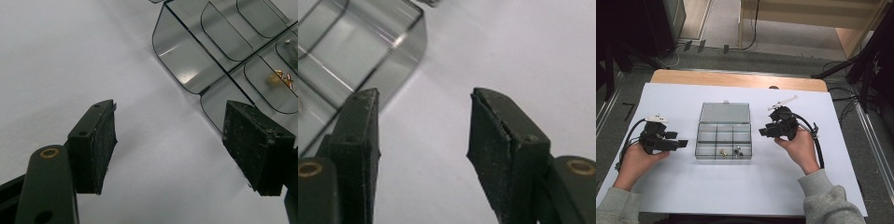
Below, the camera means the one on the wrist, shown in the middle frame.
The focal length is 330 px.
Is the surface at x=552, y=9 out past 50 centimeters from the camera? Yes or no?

No

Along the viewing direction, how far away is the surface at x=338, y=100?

Approx. 18.6 centimeters

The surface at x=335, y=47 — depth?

Approx. 19.5 centimeters

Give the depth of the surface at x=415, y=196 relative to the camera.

Approx. 17.5 centimeters

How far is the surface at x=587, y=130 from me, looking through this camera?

Approx. 18.3 centimeters

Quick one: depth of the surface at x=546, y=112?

Approx. 18.6 centimeters

